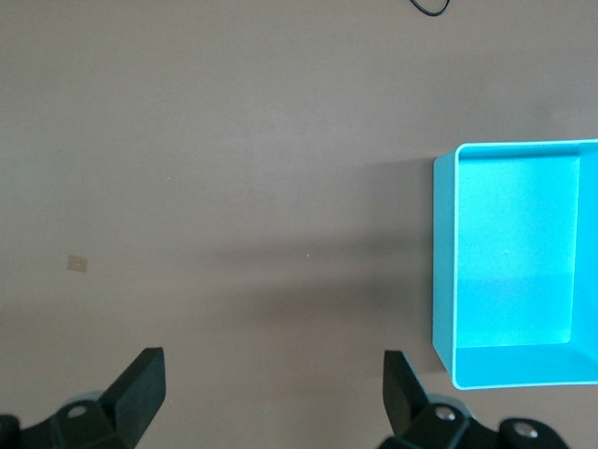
dist the surface at column 147, row 12 to the surface at column 433, row 73?
I get 425 mm.
I want to know how far the surface at column 102, row 378 is from the camera.
I'd say 596 mm.
From the surface at column 109, row 322, how far is the surface at column 307, row 317?
Close to 312 mm.
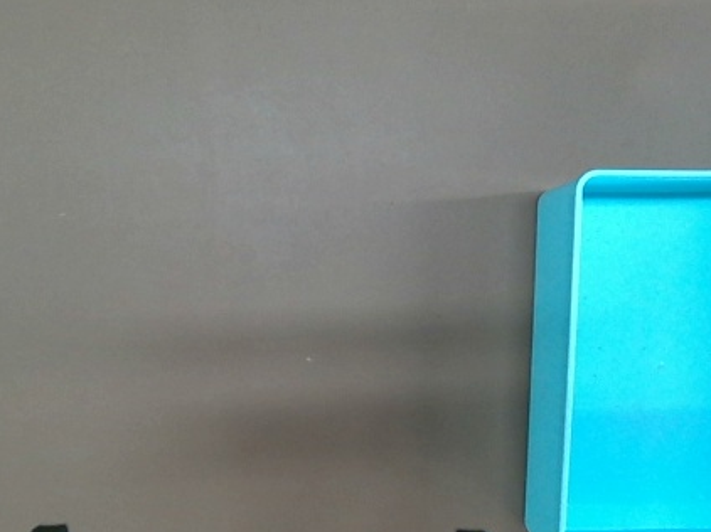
dist the surface at column 214, row 463 to the surface at column 486, row 302?
I get 274 mm.
I want to know how far the surface at column 250, row 170 is from the camera.
I'd say 544 mm.
From the surface at column 398, row 226, how far is the surface at column 577, row 500?
Close to 293 mm.
